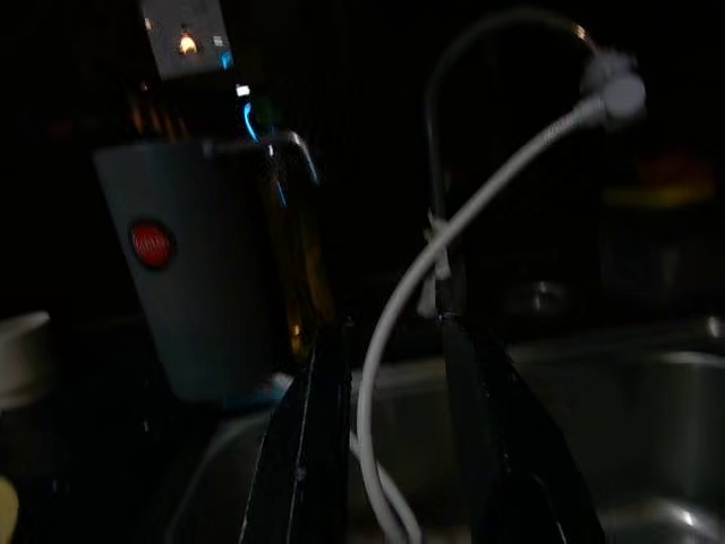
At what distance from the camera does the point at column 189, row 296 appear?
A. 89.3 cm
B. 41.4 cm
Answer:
B
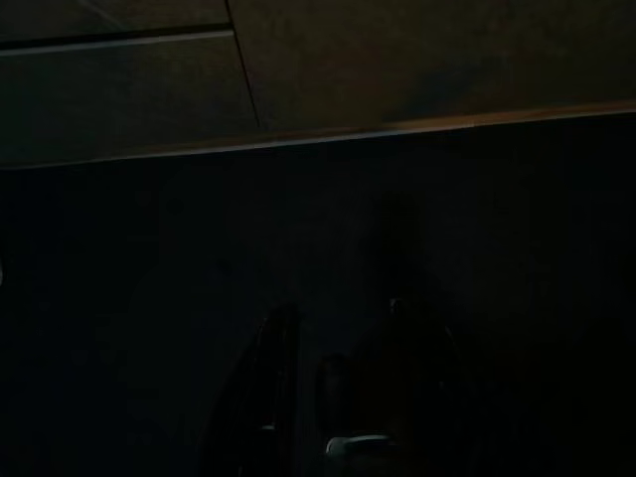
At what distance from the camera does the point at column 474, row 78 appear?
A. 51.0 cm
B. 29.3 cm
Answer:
A
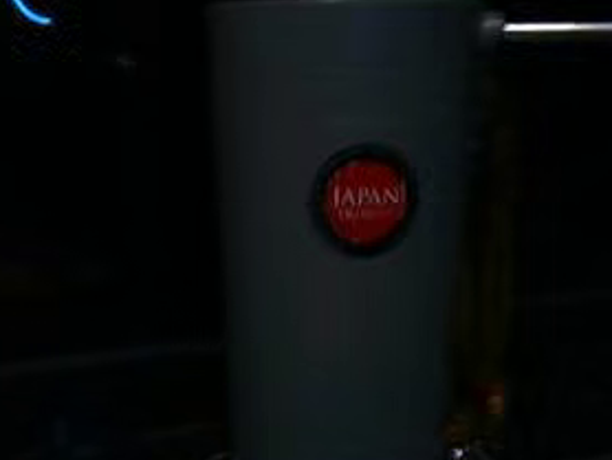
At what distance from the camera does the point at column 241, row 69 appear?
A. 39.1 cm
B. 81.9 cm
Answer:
A
